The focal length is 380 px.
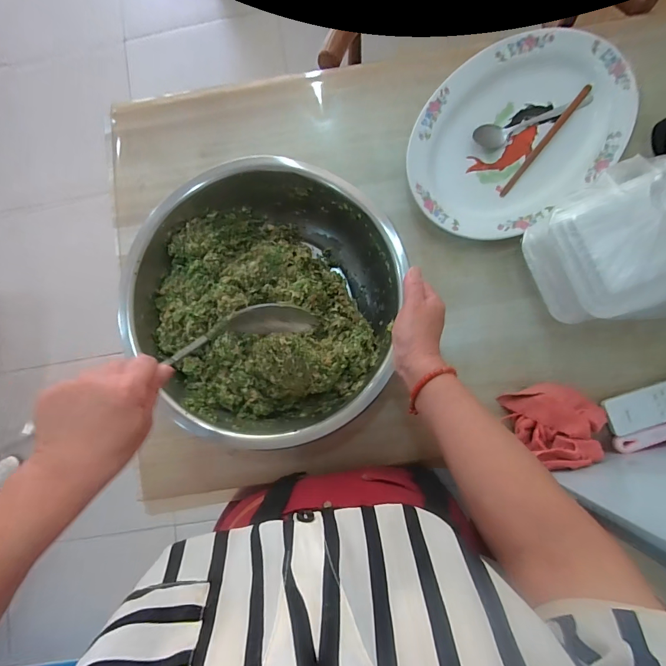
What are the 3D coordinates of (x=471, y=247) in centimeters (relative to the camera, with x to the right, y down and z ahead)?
(20.1, -12.3, 55.5)

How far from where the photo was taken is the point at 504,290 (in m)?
0.55

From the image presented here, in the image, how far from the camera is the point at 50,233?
5.021ft

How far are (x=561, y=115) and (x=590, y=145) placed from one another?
62 mm

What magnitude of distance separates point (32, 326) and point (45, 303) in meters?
0.10

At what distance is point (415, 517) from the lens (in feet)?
0.88

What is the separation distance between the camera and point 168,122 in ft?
1.96

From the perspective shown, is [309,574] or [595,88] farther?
[595,88]

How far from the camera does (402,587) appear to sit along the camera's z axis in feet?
0.72

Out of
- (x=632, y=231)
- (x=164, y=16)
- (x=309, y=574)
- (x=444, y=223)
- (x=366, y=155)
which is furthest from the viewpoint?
(x=164, y=16)

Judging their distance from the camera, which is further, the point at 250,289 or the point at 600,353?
the point at 600,353

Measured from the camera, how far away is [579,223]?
0.42 m

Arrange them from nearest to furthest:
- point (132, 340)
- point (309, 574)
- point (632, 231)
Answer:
point (309, 574)
point (632, 231)
point (132, 340)

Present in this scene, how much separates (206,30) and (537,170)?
1611mm

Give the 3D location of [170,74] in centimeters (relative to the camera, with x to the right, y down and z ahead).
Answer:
(-68.0, -108.3, 160.6)

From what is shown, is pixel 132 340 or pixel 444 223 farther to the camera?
pixel 444 223

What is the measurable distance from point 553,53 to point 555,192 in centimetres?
20.8

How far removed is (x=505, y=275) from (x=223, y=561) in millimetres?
489

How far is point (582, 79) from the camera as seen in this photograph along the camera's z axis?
0.56 m

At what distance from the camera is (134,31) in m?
1.56

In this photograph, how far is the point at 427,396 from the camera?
15.21 inches

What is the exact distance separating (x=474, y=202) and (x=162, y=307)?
17.91 inches

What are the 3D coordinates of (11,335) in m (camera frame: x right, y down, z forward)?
(-1.270, 0.010, 1.515)
